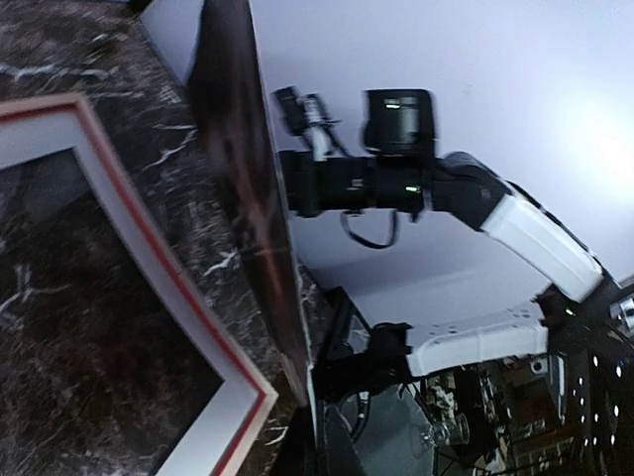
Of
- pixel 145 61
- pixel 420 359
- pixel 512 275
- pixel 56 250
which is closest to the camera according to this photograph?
pixel 56 250

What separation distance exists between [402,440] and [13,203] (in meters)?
0.784

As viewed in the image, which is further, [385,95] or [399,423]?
[399,423]

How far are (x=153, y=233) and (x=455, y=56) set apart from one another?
1.665 feet

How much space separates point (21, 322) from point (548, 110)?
733 millimetres

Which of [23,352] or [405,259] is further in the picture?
[405,259]

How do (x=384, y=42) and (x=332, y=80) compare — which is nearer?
(x=384, y=42)

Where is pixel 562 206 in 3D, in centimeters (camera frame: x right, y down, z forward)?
(46.3, -5.8, 50.1)

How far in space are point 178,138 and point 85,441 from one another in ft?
1.342

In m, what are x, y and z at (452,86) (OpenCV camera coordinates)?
(0.231, -0.244, 0.477)

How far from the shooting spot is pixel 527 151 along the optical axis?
1.586 ft

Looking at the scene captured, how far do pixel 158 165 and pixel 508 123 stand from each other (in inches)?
21.25

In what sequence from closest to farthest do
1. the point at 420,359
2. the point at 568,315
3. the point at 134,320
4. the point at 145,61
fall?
the point at 134,320, the point at 568,315, the point at 420,359, the point at 145,61

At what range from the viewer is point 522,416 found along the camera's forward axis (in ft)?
10.575

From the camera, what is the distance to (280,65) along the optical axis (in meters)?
0.529

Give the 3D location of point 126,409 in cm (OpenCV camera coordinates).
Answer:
(-16.2, 15.1, 24.6)

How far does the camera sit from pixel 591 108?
0.414 m

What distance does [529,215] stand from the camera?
0.984ft

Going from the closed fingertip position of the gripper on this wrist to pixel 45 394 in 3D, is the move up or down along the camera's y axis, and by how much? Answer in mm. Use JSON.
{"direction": "down", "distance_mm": 68}

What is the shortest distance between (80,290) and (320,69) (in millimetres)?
474

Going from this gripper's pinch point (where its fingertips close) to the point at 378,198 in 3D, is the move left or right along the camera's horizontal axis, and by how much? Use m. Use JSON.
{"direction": "right", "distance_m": 0.069}

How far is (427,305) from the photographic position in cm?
66.3

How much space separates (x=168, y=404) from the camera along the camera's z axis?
284 millimetres

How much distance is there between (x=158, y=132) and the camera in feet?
1.418

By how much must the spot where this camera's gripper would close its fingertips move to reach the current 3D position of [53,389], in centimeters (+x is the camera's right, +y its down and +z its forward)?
(-20.6, 6.6, 10.8)

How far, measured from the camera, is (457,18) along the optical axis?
42.5 cm

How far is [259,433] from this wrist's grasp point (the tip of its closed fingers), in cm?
32.6
